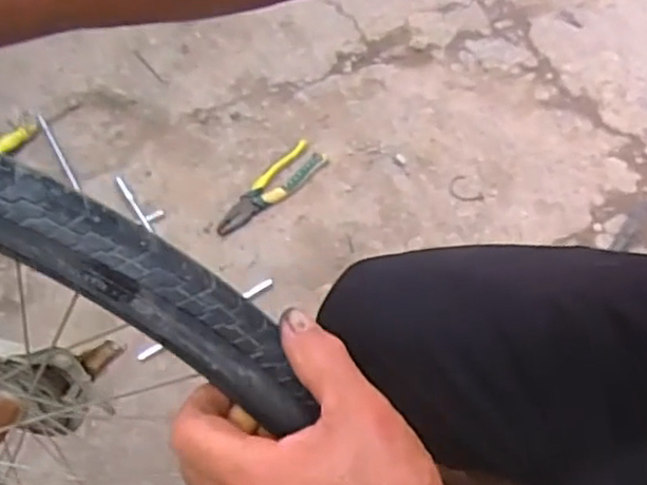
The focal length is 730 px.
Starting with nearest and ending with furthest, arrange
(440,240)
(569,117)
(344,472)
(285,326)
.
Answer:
(344,472) → (285,326) → (440,240) → (569,117)

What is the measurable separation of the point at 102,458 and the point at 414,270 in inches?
17.16

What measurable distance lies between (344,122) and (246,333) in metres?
0.83

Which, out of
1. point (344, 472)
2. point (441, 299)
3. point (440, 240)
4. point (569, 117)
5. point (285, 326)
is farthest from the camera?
point (569, 117)

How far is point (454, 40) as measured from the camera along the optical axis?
4.068 feet

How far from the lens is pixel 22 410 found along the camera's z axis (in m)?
0.54

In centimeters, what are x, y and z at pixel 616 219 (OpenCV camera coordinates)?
(39.2, -3.0, 96.7)

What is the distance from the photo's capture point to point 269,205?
102.8cm

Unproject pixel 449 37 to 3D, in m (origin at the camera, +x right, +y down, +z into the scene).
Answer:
(0.216, -0.353, 1.249)

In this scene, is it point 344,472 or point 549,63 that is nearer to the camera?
point 344,472

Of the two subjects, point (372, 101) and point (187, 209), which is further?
point (372, 101)

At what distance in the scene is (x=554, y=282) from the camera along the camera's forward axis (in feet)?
1.74

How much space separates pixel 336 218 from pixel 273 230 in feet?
0.29

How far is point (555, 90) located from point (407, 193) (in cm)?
32.2

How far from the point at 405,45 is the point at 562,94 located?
280mm

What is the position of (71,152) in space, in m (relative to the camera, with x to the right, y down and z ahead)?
(-0.395, -0.141, 1.146)

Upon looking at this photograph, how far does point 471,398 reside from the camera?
53.6cm

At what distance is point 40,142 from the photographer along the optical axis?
45.12 inches

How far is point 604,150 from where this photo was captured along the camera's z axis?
3.468 ft

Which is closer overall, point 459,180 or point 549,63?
point 459,180

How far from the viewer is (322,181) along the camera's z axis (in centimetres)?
105.8

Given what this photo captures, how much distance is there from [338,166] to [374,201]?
0.284ft

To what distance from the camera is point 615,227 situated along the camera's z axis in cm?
96.0
